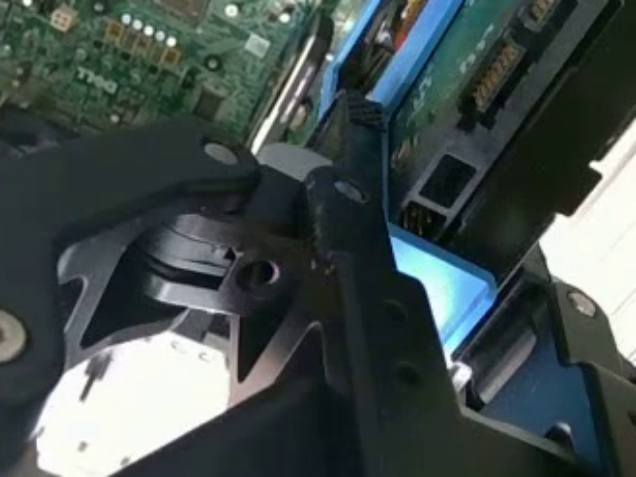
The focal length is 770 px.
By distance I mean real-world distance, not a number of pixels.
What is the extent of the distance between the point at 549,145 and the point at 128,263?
0.066m

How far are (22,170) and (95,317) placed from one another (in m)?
0.023

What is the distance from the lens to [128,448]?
71.4 centimetres

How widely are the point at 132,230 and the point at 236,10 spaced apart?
1.271 feet

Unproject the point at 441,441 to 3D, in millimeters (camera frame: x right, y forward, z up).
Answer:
(12, 75, -20)

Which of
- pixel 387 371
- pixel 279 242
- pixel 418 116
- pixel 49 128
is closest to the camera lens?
pixel 387 371

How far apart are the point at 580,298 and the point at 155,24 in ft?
1.303

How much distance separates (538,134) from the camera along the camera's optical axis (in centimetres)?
11.9

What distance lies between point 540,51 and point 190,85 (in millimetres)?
395

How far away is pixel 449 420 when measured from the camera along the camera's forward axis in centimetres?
7.8

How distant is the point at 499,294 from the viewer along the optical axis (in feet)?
0.428

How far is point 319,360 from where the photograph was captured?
3.50 inches

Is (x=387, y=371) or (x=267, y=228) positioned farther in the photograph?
(x=267, y=228)

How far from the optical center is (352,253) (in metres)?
0.100

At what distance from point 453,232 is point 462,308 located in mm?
13

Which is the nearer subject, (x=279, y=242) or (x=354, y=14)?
(x=279, y=242)

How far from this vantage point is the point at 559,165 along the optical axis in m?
0.120

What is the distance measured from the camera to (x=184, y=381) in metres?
0.660

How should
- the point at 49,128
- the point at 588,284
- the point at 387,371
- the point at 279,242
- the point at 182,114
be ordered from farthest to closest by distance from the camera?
the point at 588,284
the point at 182,114
the point at 49,128
the point at 279,242
the point at 387,371

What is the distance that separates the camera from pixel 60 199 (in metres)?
0.087

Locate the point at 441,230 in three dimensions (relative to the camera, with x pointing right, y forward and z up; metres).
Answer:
(0.021, 0.126, 0.001)

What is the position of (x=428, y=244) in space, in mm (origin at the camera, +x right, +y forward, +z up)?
(18, 123, -1)
